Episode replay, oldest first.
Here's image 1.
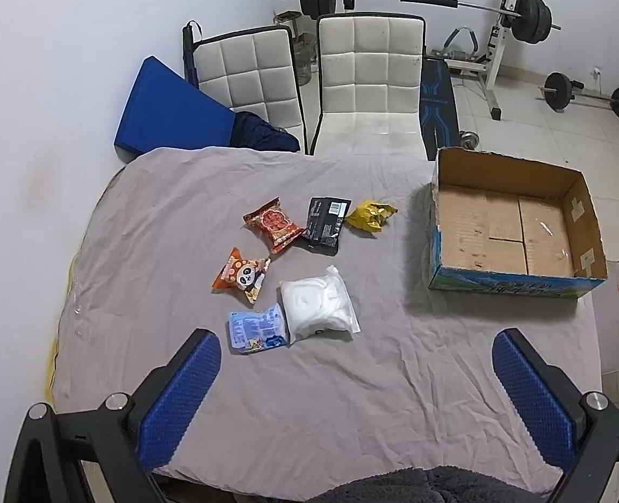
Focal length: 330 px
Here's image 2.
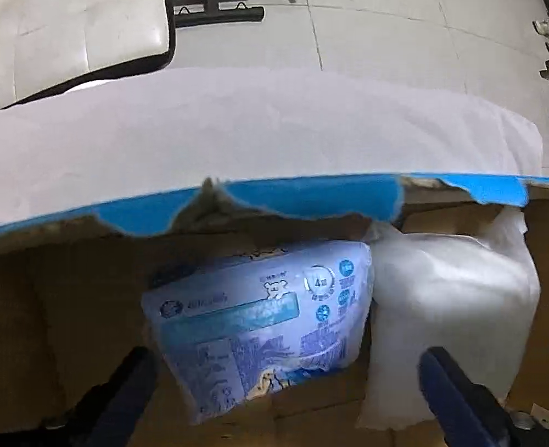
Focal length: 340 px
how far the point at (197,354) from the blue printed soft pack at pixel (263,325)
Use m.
0.027 m
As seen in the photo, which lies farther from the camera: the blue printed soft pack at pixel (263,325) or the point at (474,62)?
the point at (474,62)
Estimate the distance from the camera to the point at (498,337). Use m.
0.131 m
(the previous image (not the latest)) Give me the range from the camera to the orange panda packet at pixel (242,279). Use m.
0.586 m
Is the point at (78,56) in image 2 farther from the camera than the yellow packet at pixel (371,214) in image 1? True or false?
false
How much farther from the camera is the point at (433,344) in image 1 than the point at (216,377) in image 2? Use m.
0.398 m
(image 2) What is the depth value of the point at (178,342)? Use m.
0.115 m
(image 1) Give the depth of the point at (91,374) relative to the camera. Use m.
0.551 m
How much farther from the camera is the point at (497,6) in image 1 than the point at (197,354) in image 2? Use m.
1.374 m
